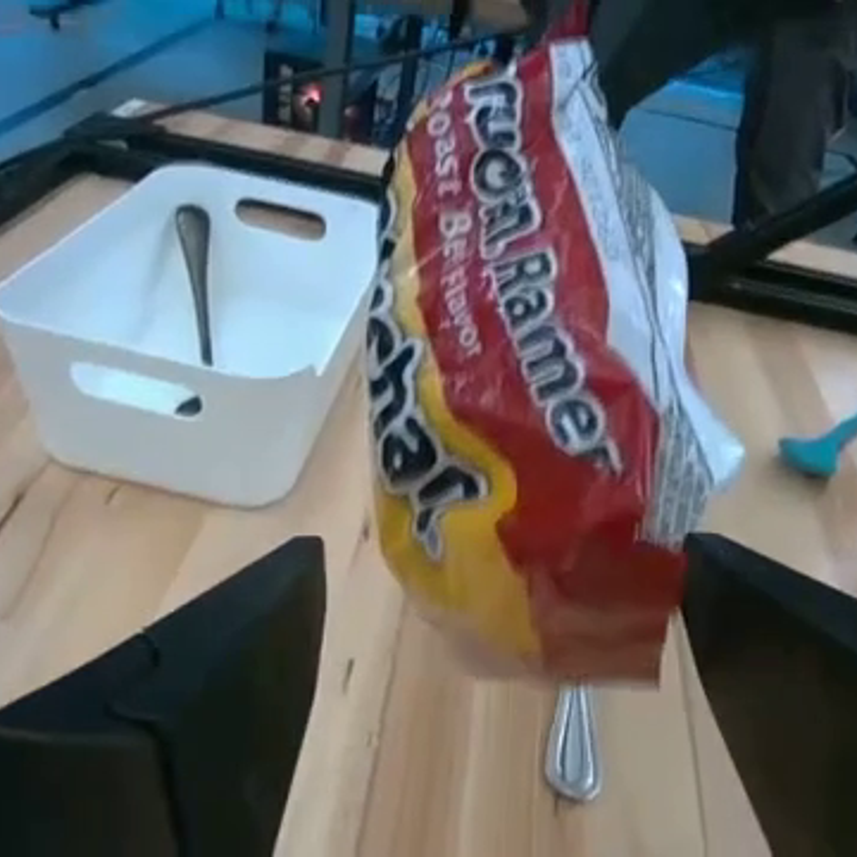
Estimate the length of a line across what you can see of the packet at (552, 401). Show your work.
True size ≈ 9.9 cm
Opposite edges: (526, 55), (574, 684)
Apparent size = √((574 − 526)² + (684 − 55)²) = 631 px
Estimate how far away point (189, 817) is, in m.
0.06
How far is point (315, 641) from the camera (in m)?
0.10
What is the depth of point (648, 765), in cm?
29.5
